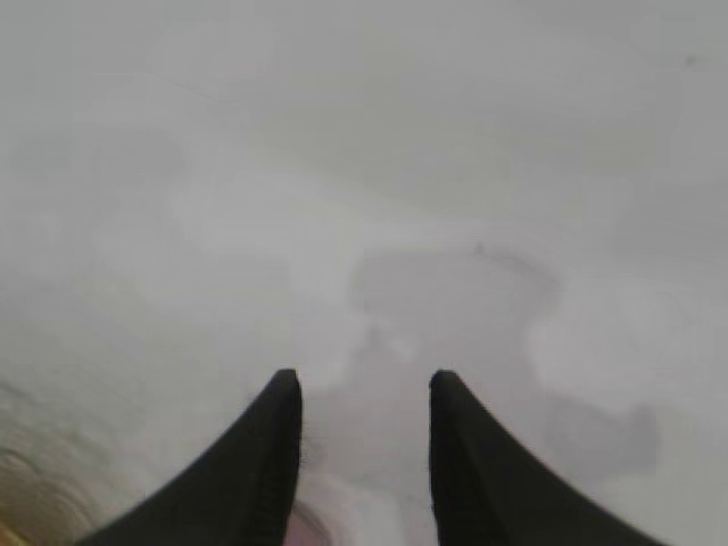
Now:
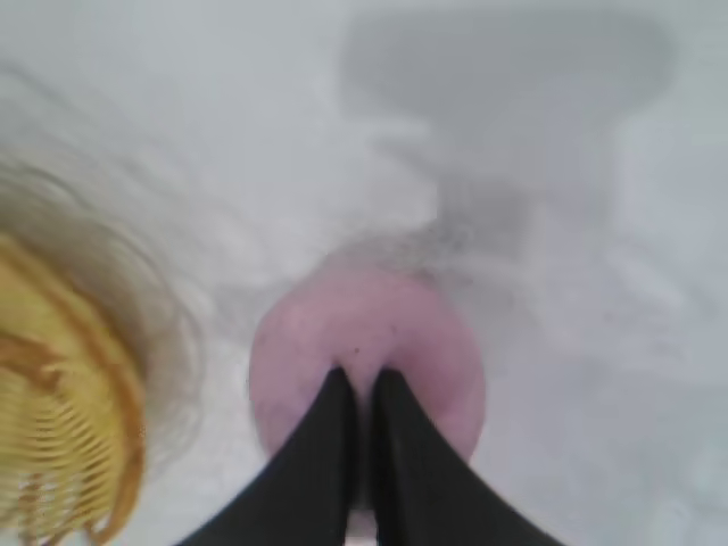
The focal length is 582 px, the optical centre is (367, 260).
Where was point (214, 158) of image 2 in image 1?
out of view
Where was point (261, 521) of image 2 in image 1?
on the gripper
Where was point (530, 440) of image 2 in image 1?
out of view
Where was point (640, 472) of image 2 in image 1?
out of view
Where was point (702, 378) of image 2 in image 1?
hidden
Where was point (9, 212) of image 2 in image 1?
out of view
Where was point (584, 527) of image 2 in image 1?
out of view
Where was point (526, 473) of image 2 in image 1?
out of view
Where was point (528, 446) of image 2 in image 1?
out of view
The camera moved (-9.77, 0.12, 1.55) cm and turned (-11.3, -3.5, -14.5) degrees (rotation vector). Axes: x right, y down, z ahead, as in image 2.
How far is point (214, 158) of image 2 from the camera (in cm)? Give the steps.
In image 1: out of view, so can't triangulate
Depth by eye ≈ 22.0 cm
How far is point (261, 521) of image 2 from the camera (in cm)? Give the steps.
In image 1: it moves with the camera, so can't triangulate
Depth by eye ≈ 6.9 cm
